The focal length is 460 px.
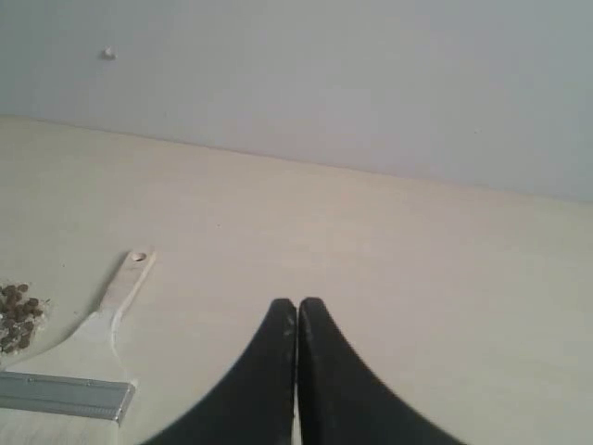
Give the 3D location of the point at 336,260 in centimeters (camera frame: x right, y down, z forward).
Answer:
(4.4, 6.0, 48.3)

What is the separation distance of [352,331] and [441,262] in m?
0.153

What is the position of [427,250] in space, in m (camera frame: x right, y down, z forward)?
(0.148, 0.052, 0.513)

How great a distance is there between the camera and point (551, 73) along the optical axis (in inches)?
21.78

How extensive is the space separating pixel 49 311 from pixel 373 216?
1.190 ft

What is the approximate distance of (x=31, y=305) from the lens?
392mm

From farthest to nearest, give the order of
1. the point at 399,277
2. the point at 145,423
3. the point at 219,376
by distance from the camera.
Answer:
the point at 399,277
the point at 219,376
the point at 145,423

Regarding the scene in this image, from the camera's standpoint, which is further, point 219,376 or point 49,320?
point 49,320

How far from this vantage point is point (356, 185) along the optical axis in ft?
2.100

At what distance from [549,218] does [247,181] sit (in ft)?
1.312

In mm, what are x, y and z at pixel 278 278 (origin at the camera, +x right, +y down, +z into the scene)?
(-17, 73, 450)

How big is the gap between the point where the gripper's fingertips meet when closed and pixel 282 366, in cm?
3.7

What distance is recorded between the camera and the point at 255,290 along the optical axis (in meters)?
0.433

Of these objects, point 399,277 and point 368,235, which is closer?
point 399,277

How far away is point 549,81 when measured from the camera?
0.558 meters

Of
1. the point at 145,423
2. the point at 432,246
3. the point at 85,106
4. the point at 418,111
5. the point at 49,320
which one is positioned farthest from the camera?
the point at 85,106

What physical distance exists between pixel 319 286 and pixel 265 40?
35.3cm

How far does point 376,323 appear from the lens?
40.6cm

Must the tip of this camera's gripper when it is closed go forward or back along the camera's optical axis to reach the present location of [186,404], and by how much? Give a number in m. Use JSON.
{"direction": "forward", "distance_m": 0.204}

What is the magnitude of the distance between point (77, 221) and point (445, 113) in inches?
18.65

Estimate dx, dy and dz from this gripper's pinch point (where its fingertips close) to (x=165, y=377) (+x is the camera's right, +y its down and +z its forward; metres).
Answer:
(-0.098, 0.095, 0.221)

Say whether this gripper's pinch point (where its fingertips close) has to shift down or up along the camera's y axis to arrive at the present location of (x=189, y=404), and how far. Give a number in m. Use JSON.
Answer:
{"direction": "down", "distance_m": 0.107}

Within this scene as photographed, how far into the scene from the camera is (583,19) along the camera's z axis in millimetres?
515

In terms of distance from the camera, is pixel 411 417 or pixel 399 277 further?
pixel 399 277

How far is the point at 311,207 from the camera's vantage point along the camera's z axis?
0.579 m

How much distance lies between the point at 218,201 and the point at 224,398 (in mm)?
509

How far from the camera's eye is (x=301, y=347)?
0.097 m
